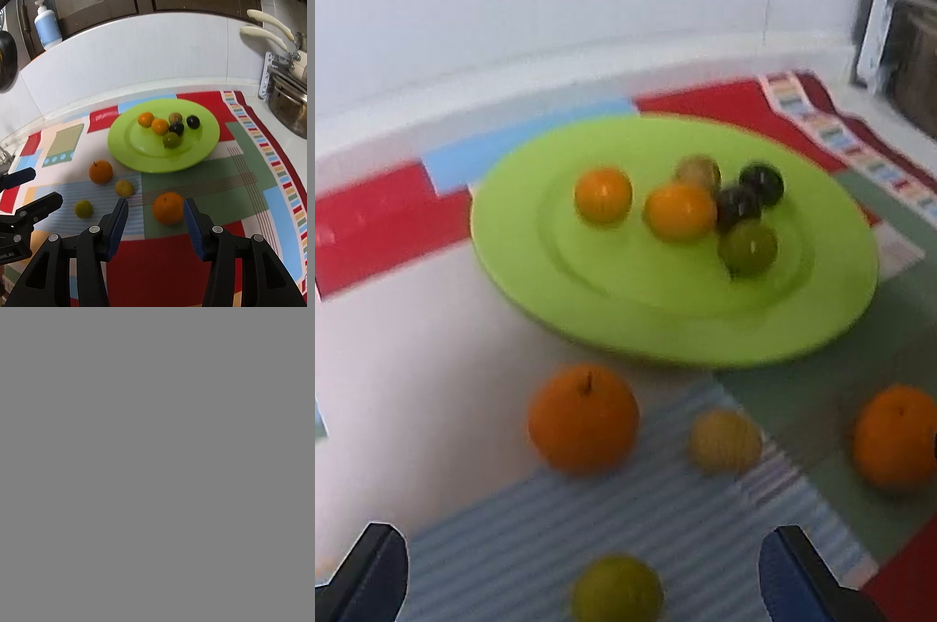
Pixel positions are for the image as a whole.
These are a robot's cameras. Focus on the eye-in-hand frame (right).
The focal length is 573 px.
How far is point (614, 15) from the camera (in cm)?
33.7
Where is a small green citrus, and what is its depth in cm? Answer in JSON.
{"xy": [616, 600], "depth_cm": 16.4}
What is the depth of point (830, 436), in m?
0.225
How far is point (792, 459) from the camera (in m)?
0.218
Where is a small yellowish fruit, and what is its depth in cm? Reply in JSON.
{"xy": [723, 441], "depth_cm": 20.1}
